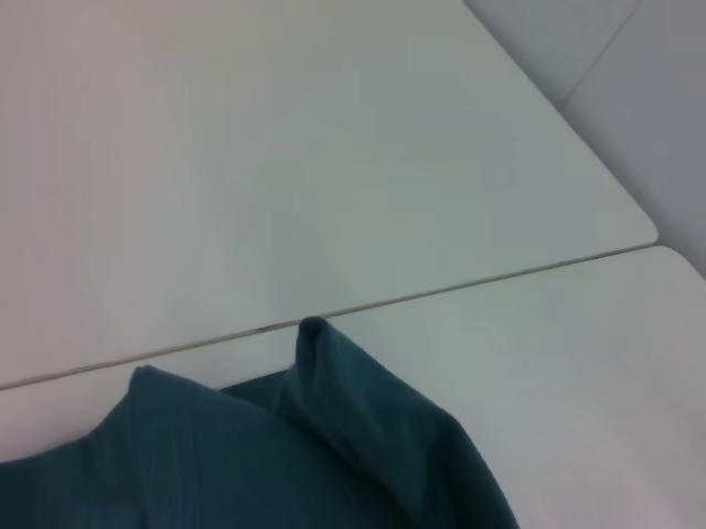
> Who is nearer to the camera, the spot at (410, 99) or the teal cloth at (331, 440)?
The teal cloth at (331, 440)
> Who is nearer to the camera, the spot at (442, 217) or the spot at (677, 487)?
The spot at (677, 487)
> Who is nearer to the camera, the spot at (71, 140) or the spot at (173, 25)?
The spot at (71, 140)
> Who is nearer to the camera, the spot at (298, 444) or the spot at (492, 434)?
The spot at (298, 444)
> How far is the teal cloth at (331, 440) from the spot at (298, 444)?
1.9 centimeters
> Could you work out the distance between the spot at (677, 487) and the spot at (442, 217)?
25.7 centimeters
